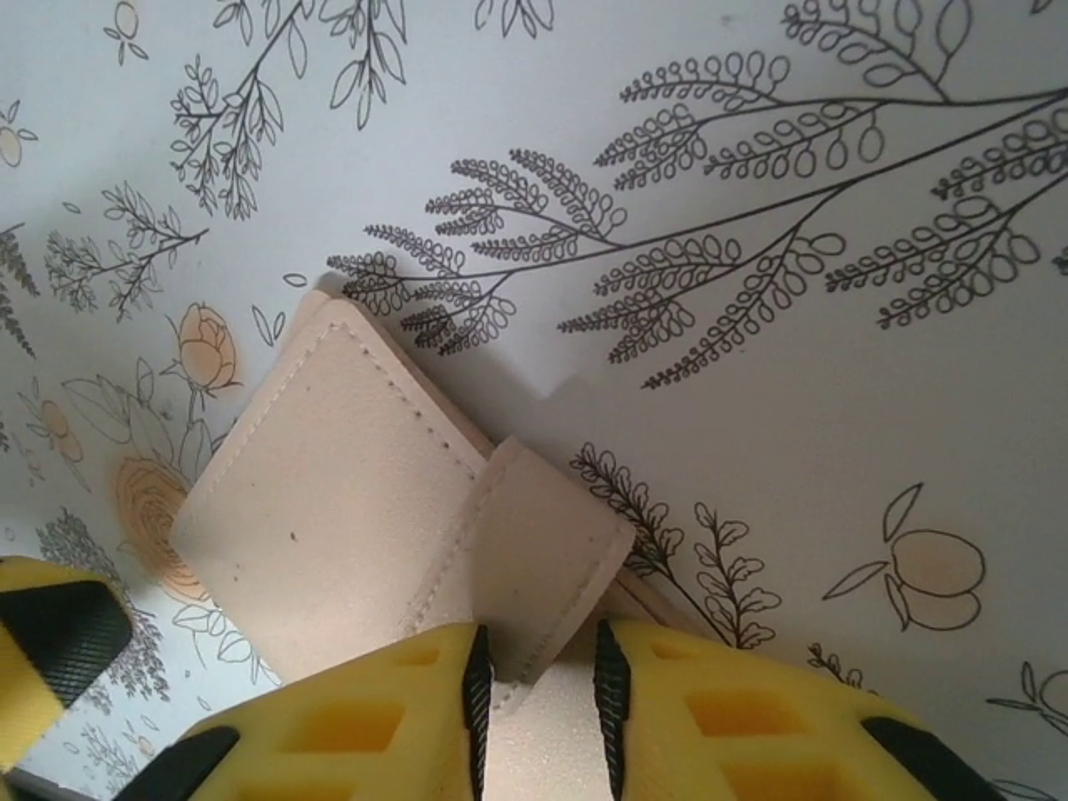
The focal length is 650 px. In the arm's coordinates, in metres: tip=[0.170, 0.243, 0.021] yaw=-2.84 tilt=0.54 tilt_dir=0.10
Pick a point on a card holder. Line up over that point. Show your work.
Card holder: pixel (334, 501)
Going straight down, the gripper lands at: (547, 648)
Gap right in the picture ≈ -0.035 m
Gap up in the picture ≈ 0.017 m
Picture right, in the arm's axes = (cos(yaw), sin(yaw)) = (cos(-2.84), sin(-2.84)) = (-0.955, -0.297)
Picture up, in the arm's axes = (-sin(yaw), cos(yaw)) = (0.297, -0.955)
Move = gap right · picture right + gap up · picture up = -0.035 · (-0.955, -0.297) + 0.017 · (0.297, -0.955) = (0.038, -0.006) m
Target = tip + move = (0.170, 0.243) + (0.038, -0.006) = (0.208, 0.237) m
Length of the move = √(0.038² + (-0.006)²) = 0.038 m
Already lined up (within 0.02 m)? 0.038 ≥ 0.02, so no
